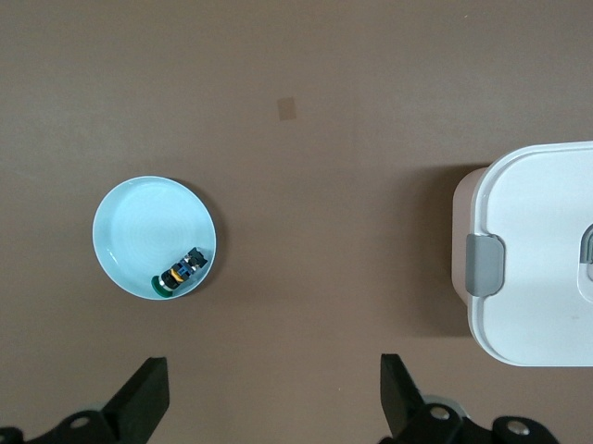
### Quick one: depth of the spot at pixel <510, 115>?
Approx. 19 inches

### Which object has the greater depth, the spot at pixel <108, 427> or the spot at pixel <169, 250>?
The spot at pixel <169, 250>

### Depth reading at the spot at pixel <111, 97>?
Approx. 20 inches

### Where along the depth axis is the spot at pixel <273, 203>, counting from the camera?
Approx. 20 inches

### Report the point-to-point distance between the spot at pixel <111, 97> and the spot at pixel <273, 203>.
Approx. 11 inches

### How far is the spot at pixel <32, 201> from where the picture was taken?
Approx. 21 inches

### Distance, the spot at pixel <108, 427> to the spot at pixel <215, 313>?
Approx. 18 inches

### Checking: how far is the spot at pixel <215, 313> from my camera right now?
Approx. 22 inches

